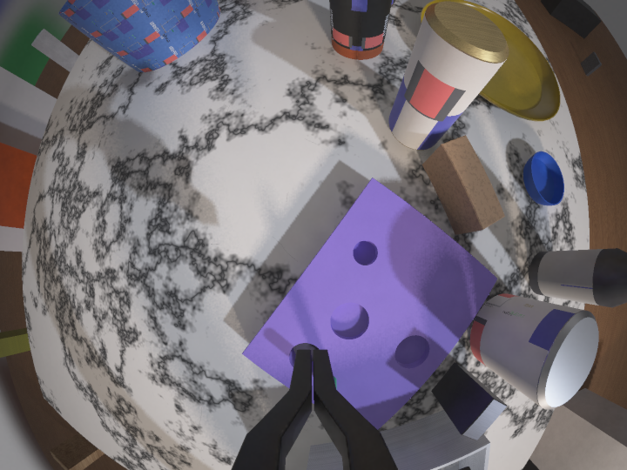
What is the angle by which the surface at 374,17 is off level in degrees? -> 90°
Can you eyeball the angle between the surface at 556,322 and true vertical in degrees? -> 0°
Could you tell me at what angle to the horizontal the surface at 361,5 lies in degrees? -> 90°
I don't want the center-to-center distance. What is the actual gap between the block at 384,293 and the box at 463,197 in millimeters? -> 12 millimeters
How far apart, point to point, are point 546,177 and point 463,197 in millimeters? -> 160 millimeters
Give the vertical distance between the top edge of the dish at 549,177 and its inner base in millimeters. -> 15 millimeters
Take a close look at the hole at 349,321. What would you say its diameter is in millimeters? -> 31 millimeters
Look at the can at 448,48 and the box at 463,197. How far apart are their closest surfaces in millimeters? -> 11 millimeters
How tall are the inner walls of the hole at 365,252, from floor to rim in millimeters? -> 12 millimeters
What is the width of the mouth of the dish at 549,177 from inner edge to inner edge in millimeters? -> 58 millimeters
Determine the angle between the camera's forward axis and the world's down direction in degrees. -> 7°
